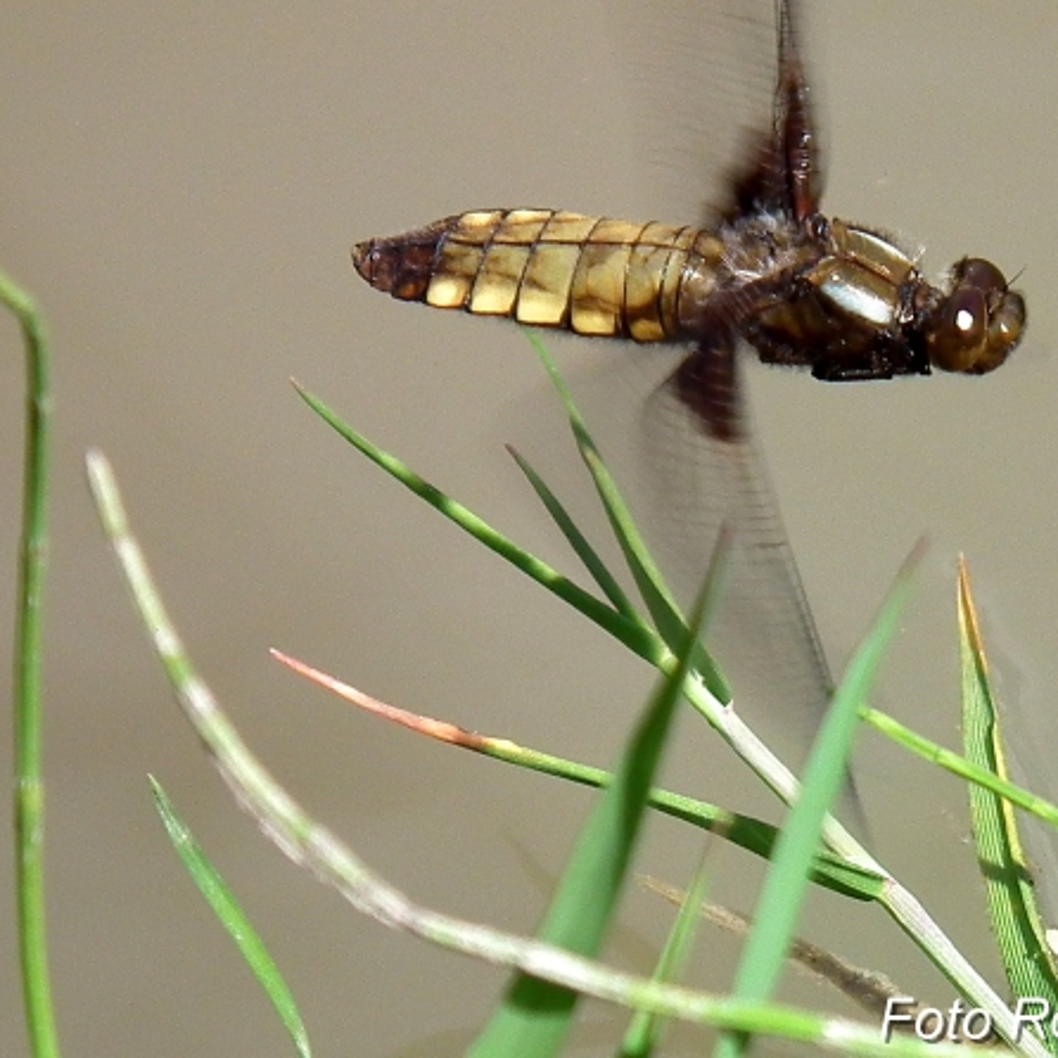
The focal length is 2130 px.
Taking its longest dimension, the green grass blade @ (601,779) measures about 42 millimetres.
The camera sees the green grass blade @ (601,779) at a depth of 138 millimetres.
